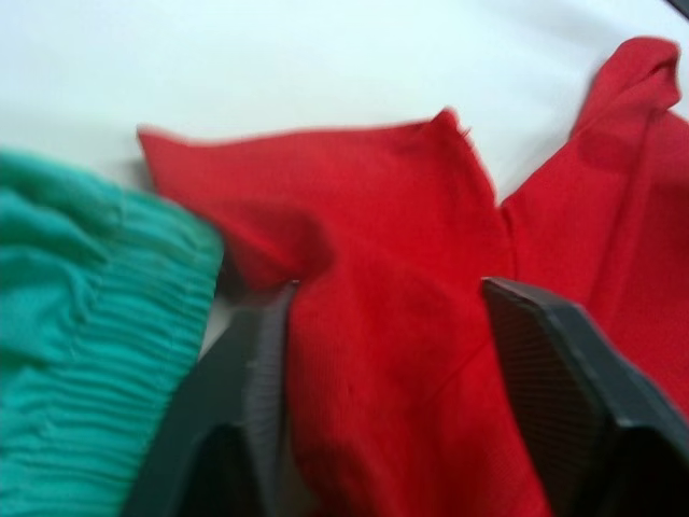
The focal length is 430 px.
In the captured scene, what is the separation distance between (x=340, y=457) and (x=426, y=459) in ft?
0.078

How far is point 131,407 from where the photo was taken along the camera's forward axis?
77mm

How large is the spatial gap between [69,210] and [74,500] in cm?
5.3

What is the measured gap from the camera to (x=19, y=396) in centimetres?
7.0

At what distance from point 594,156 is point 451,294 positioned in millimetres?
131

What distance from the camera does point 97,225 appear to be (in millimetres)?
86

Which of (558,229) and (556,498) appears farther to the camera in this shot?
(558,229)

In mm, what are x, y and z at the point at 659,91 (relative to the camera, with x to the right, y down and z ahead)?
(182, -96, 241)

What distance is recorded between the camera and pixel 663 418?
0.182 feet

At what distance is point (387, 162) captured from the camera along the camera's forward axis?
0.142 meters

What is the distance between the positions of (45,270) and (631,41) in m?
0.325

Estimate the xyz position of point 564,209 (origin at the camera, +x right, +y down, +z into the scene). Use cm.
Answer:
(8.8, -1.9, 16.8)

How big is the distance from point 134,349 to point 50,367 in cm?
1.4

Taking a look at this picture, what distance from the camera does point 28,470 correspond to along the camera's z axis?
66 millimetres

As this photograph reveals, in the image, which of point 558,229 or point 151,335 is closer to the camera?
point 151,335

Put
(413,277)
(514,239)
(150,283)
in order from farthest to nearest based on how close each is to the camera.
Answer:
(514,239) > (413,277) > (150,283)

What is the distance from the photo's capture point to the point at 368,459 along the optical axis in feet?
0.248

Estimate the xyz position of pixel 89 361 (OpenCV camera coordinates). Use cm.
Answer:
(-4.7, 1.9, 7.7)

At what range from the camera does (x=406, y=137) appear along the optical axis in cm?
15.3

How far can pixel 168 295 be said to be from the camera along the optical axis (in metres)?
0.087

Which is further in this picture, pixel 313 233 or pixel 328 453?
pixel 313 233

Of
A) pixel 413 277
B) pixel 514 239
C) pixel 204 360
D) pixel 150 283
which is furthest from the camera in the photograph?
pixel 514 239

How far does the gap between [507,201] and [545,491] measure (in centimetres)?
10.8
